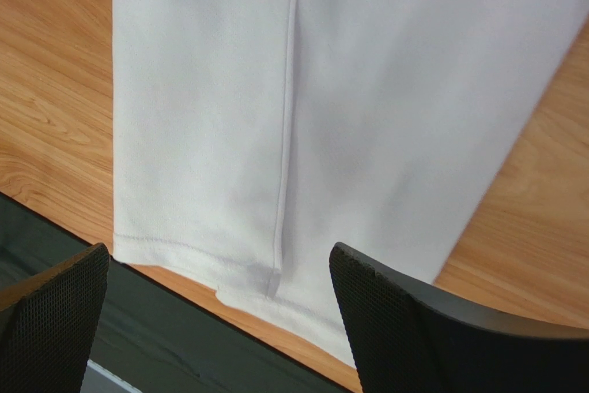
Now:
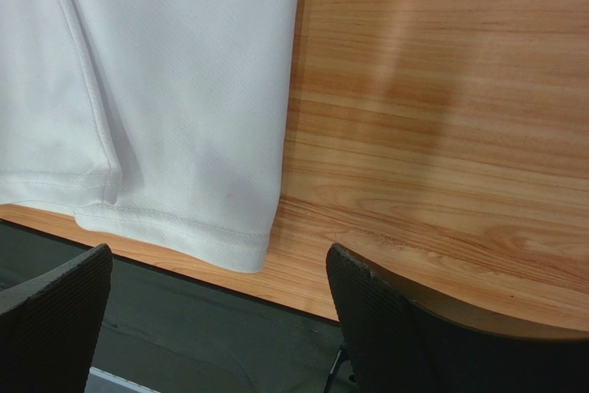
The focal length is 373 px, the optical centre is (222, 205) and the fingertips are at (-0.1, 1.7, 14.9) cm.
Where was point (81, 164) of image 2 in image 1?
[244, 255]
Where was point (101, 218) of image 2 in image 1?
[244, 300]
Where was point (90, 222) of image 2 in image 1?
[231, 299]
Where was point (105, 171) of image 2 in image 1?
[268, 269]
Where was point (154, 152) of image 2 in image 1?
[313, 263]
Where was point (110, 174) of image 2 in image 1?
[274, 274]
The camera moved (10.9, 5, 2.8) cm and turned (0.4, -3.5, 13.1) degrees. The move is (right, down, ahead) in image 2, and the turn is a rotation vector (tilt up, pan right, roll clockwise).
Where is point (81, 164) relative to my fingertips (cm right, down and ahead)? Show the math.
In image 1: (244, 255)
Lens distortion: small
Corrected for the turn = (244, 255) rotated by (-0.4, 3.5, -13.1) degrees = (278, 249)
Shift in x = 278 - 81 = 197 px
Pixels from centre = 278 - 222 = 56 px
Depth = (focal length * move right - pixels from centre * move ahead) / shift = (373 * 10.9 - 56 * 2.8) / 197 = (4065.7 - 156.8) / 197 = 3908.9 / 197 = 19.8 cm
Right of the camera = (x - centre x) * depth / focal length = (81 - 222) * 19.8 / 373 = -7.5 cm
Down from the camera = (y - centre y) * depth / focal length = (164 - 205) * 19.8 / 373 = -2.2 cm
Offset = (right, down, depth) - fingertips = (-7.5, -2.2, 19.8) - (-0.1, 1.7, 14.9) = (-7.4, -3.9, 4.9) cm
Would closing now pinch that exact spot? no
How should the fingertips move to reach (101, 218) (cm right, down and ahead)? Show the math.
In image 1: (244, 300)
Lens distortion: small
Corrected for the turn = (244, 300) rotated by (-0.4, 3.5, -13.1) degrees = (288, 293)
Shift in x = 288 - 101 = 187 px
Pixels from centre = 288 - 222 = 66 px
Depth = (focal length * move right - pixels from centre * move ahead) / shift = (373 * 10.9 - 66 * 2.8) / 187 = (4065.7 - 184.8) / 187 = 3880.9 / 187 = 20.8 cm
Right of the camera = (x - centre x) * depth / focal length = (101 - 222) * 20.8 / 373 = -6.7 cm
Down from the camera = (y - centre y) * depth / focal length = (218 - 205) * 20.8 / 373 = 0.7 cm
Offset = (right, down, depth) - fingertips = (-6.7, 0.7, 20.8) - (-0.1, 1.7, 14.9) = (-6.6, -1.0, 5.9) cm
Would closing now pinch that exact spot? no
